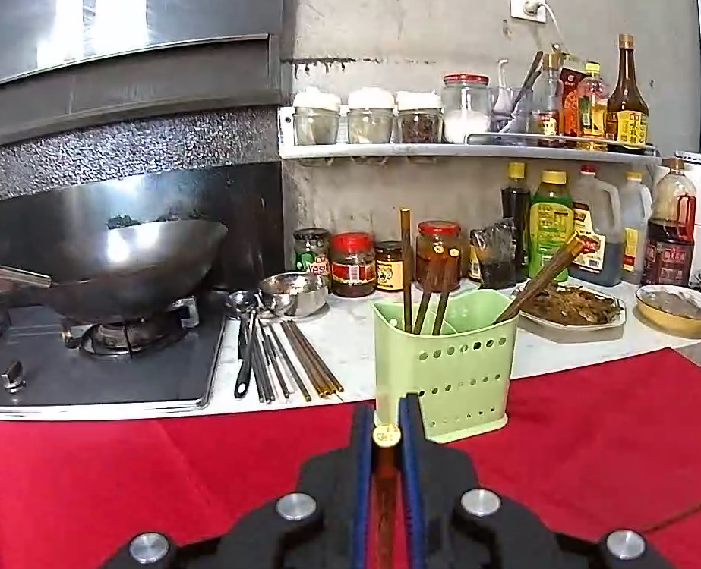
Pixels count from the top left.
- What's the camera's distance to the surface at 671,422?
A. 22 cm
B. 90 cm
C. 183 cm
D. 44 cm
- D
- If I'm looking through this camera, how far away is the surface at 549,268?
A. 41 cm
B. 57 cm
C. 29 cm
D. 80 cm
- A
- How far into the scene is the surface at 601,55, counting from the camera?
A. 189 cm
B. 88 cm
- B
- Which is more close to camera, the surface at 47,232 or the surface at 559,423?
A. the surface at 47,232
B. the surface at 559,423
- B
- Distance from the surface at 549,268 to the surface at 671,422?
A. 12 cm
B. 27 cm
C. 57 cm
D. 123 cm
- B
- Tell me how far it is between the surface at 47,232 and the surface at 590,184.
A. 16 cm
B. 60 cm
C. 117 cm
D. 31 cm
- C
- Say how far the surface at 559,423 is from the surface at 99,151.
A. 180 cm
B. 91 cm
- B
